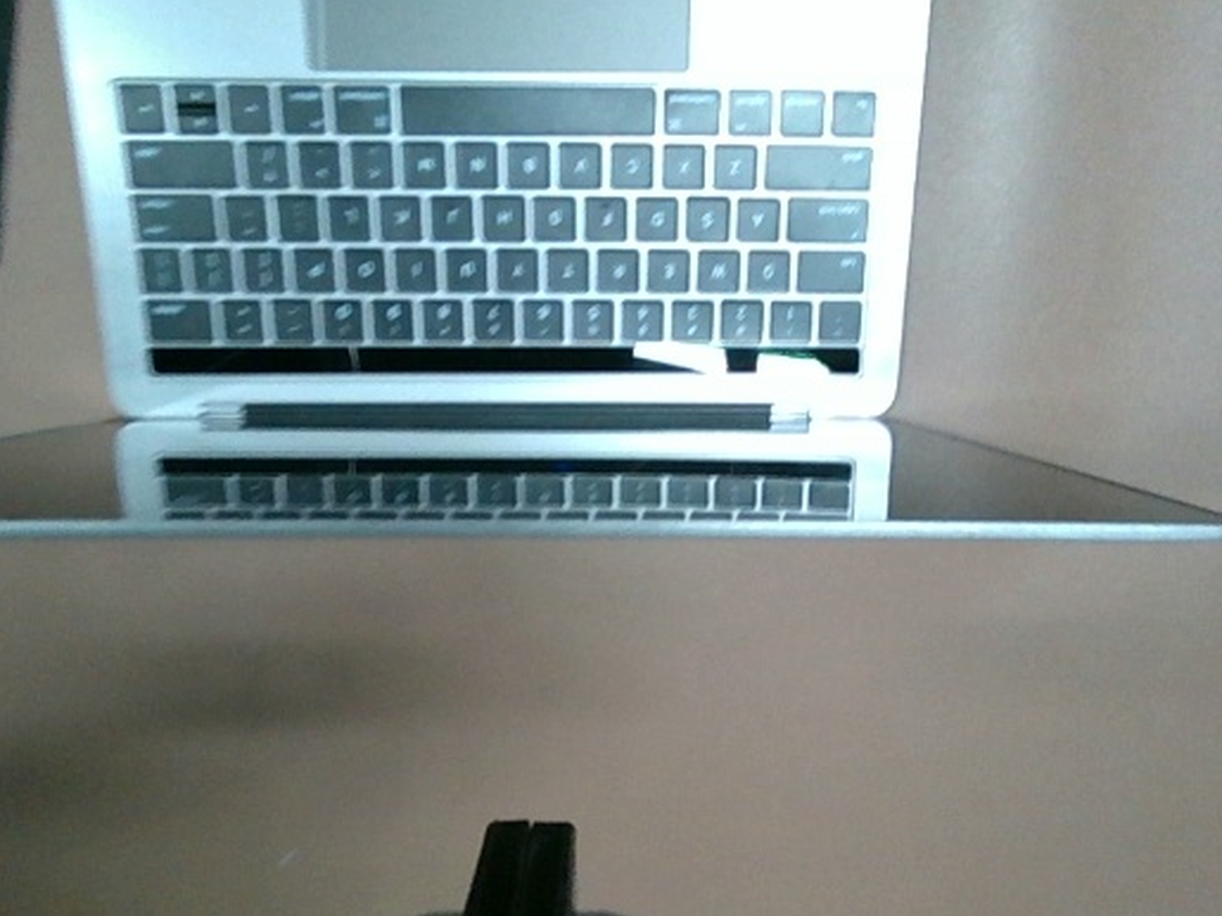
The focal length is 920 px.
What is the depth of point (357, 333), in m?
0.344
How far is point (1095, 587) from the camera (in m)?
0.383
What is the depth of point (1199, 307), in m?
0.354
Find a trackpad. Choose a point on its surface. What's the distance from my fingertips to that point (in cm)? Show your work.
Where the fingertips would meet: at (531, 877), depth ≈ 16.4 cm
Trackpad: at (387, 10), depth ≈ 31.6 cm
Ahead = object depth - fingertip depth = 31.6 - 16.4 = 15.2 cm
Right of the fingertips ≈ -5.9 cm
Down from the fingertips ≈ -24.2 cm
Distance = sqrt(ahead^2 + right^2 + down^2) = sqrt(15.2^2 + (-5.9)^2 + (-24.2)^2) = 29.2 cm
